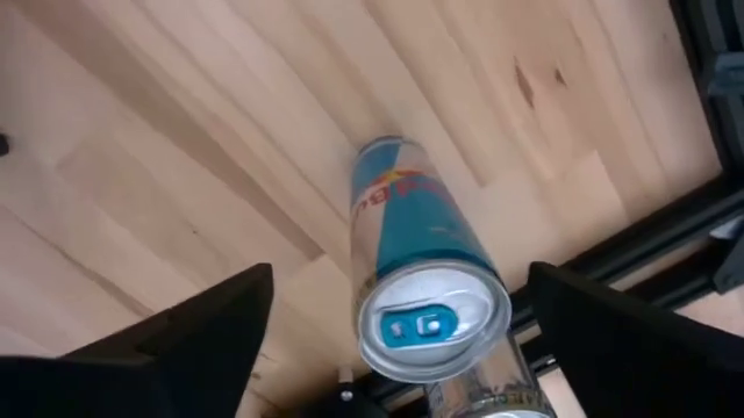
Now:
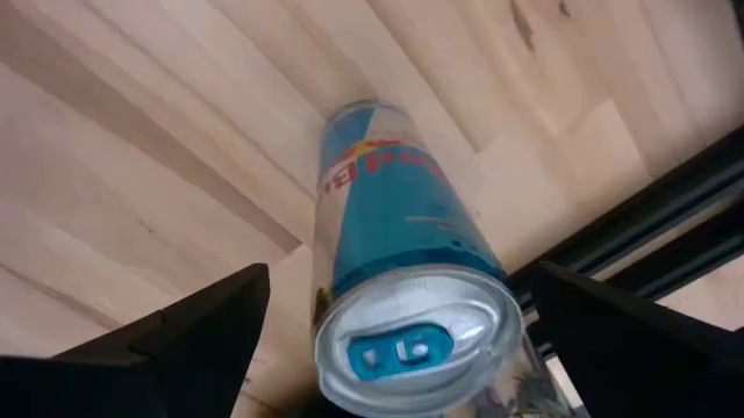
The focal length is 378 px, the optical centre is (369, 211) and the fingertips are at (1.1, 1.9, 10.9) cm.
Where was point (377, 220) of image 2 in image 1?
[408, 229]
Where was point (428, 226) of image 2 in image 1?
[444, 234]
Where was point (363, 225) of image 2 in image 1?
[397, 233]
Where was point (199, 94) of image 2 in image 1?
[253, 119]
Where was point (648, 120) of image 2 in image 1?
[627, 172]
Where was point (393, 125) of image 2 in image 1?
[416, 160]
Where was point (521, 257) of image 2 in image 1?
[518, 279]
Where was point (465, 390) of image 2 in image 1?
[463, 365]
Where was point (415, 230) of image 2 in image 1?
[435, 236]
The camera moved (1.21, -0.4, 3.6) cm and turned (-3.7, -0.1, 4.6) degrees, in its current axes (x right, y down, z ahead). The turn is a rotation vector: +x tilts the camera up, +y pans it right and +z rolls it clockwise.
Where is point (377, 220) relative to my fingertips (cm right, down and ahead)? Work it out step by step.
Match in image 1: (408, 229)
Lens distortion: small
Corrected for the turn = (408, 229) rotated by (3.7, 0.1, -4.6) degrees = (409, 201)
Shift in x = 409 − 377 = 32 px
Pixels from centre = 409 − 369 = 40 px
Depth = (focal length × move right − pixels from centre × move ahead) ÷ shift = (378 × 1.21 − 40 × 3.6) ÷ 32 = (457.38 − 144) ÷ 32 = 313.38 ÷ 32 = 9.8 cm
Right of the camera = (x − centre x) × depth ÷ focal length = (377 − 369) × 9.8 ÷ 378 = 0.2 cm
Down from the camera = (y − centre y) × depth ÷ focal length = (220 − 211) × 9.8 ÷ 378 = 0.2 cm
Offset = (right, down, depth) − fingertips = (0.2, 0.2, 9.8) − (1.1, 1.9, 10.9) = (-0.9, -1.7, -1.1) cm
Would closing now pinch that exact spot? no
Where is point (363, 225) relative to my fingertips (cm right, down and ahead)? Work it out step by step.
Match in image 1: (397, 233)
Lens distortion: small
Corrected for the turn = (397, 233) rotated by (3.7, 0.1, -4.6) degrees = (398, 206)
Shift in x = 398 − 363 = 35 px
Pixels from centre = 398 − 369 = 29 px
Depth = (focal length × move right − pixels from centre × move ahead) ÷ shift = (378 × 1.21 − 29 × 3.6) ÷ 35 = (457.38 − 104.4) ÷ 35 = 352.98 ÷ 35 = 10.1 cm
Right of the camera = (x − centre x) × depth ÷ focal length = (363 − 369) × 10.1 ÷ 378 = -0.2 cm
Down from the camera = (y − centre y) × depth ÷ focal length = (225 − 211) × 10.1 ÷ 378 = 0.4 cm
Offset = (right, down, depth) − fingertips = (-0.2, 0.4, 10.1) − (1.1, 1.9, 10.9) = (-1.3, -1.5, -0.8) cm
Would closing now pinch that exact spot? maybe
